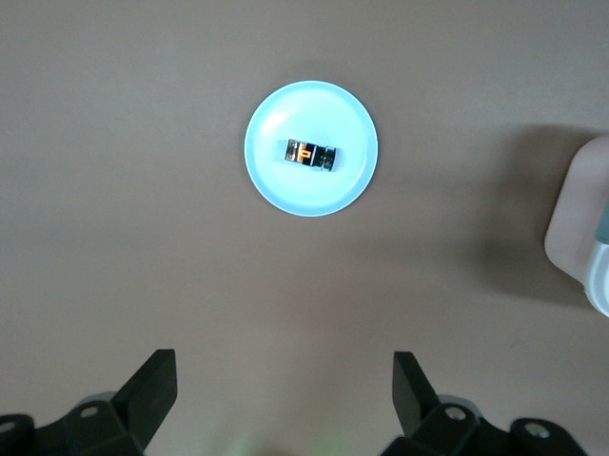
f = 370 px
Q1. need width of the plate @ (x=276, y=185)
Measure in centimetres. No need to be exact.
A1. The width across the plate @ (x=276, y=185) works out to 19 cm.

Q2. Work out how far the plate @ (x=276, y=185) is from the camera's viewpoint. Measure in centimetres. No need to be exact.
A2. The range from the camera to the plate @ (x=276, y=185) is 54 cm.

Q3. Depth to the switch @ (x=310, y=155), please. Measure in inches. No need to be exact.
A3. The switch @ (x=310, y=155) is at a depth of 20 in.

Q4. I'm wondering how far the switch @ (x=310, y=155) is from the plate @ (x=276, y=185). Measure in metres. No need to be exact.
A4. A straight line from the plate @ (x=276, y=185) to the switch @ (x=310, y=155) would be 0.08 m long.

